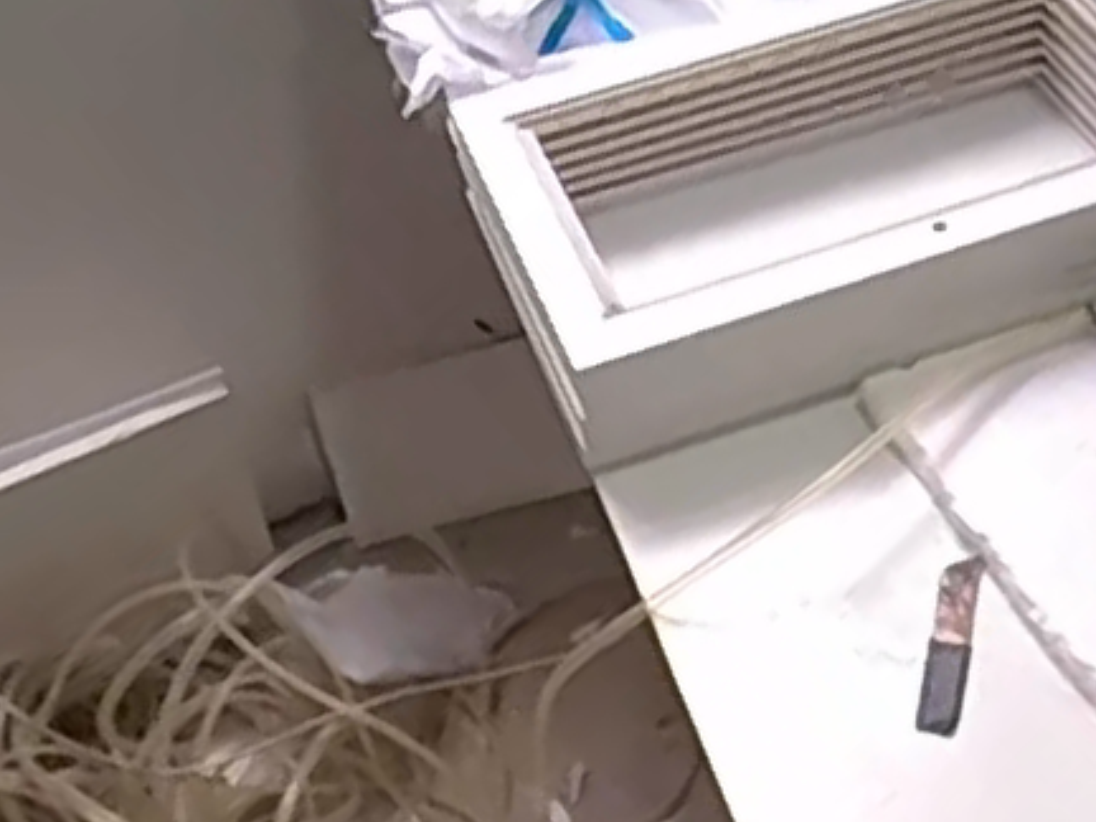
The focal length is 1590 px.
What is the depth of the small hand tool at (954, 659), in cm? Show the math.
Edges: (965, 556), (936, 738)
Real size across the line of sight ≈ 9.1 cm
Apparent size = √((965 − 936)² + (738 − 556)²) = 184 px
Distance from the camera = focal length × real size ÷ apparent size = 1590 × 9.1 ÷ 184 = 78.6 cm
